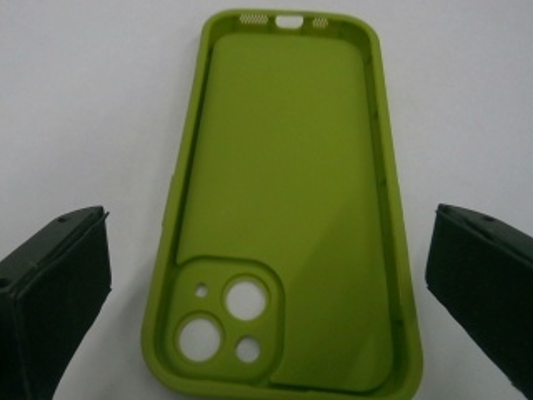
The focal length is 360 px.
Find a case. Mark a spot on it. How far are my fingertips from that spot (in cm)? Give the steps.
Where the fingertips would meet: at (259, 224), depth: about 11.4 cm
Case: at (283, 167), depth: about 13.7 cm
Ahead = object depth - fingertip depth = 13.7 - 11.4 = 2.3 cm
Right of the fingertips: about 1.1 cm
Down from the fingertips: about -2.0 cm
Total distance = sqrt(ahead^2 + right^2 + down^2) = sqrt(2.3^2 + 1.1^2 + (-2.0)^2) = 3.2 cm
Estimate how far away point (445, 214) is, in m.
0.09
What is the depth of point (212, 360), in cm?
10.6
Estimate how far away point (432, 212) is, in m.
0.13
